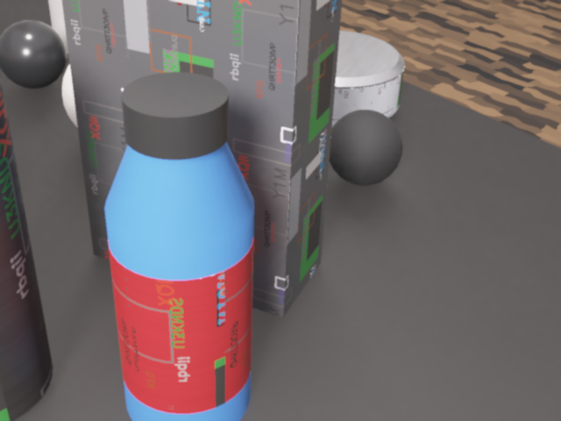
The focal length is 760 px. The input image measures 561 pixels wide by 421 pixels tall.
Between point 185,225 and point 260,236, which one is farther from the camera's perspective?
point 260,236

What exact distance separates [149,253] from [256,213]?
0.08 m

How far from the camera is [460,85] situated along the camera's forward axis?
7.490 feet

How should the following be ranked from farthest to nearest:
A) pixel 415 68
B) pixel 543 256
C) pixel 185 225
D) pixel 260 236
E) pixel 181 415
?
pixel 415 68
pixel 543 256
pixel 260 236
pixel 181 415
pixel 185 225

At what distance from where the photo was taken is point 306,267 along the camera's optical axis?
329 millimetres

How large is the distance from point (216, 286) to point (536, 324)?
0.16 meters

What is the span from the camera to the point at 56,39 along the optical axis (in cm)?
47.8

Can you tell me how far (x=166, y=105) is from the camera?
0.682 ft

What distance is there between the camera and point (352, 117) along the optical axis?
391 mm

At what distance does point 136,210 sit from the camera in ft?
0.71

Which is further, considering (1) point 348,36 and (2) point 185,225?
(1) point 348,36

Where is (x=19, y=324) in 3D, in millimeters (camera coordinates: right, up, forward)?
(-85, -37, 248)

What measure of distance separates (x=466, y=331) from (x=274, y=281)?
8.3cm

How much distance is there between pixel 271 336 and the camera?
0.31 metres

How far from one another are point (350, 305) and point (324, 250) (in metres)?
0.04

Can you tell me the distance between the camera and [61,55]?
0.48 m

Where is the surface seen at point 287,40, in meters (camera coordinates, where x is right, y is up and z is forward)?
(0.002, 0.056, 0.252)

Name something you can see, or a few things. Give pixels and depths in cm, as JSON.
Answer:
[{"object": "ball", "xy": [31, 54], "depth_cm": 46.6}]
